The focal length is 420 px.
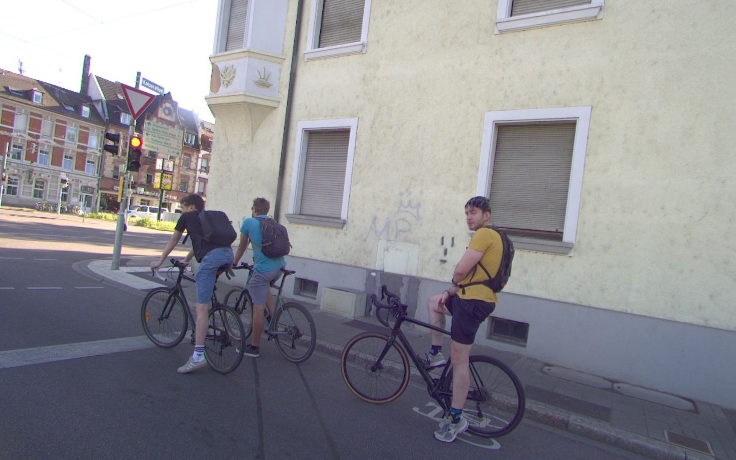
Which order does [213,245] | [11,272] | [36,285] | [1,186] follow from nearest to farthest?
[213,245]
[36,285]
[11,272]
[1,186]

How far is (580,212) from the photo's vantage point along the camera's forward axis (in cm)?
604

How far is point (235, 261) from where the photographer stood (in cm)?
449

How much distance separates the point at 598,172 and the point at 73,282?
9.44m

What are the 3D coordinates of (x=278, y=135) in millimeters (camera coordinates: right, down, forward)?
(-1938, -1992, 9273)

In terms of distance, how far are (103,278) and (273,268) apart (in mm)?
6069

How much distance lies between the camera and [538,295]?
6.25 m

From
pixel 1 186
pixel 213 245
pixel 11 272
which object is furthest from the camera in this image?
pixel 1 186

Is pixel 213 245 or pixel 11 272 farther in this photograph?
pixel 11 272

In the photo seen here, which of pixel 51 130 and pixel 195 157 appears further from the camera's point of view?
pixel 195 157

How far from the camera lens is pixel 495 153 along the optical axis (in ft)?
22.6

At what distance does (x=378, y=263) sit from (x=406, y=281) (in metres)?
0.68

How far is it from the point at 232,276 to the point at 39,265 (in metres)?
8.06

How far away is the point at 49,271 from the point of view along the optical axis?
9.01 metres

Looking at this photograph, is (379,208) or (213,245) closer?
(213,245)

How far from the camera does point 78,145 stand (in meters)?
52.7

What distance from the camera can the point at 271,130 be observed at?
30.9 feet

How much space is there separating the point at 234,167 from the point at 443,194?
17.4ft

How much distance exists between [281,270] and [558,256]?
13.1 ft

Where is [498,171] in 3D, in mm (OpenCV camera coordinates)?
(2118, -901, 6842)

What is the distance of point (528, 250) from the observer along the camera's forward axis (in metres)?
6.28

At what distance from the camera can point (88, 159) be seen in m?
53.8

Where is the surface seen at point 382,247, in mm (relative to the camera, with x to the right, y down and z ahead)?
(274, 319, 7733)
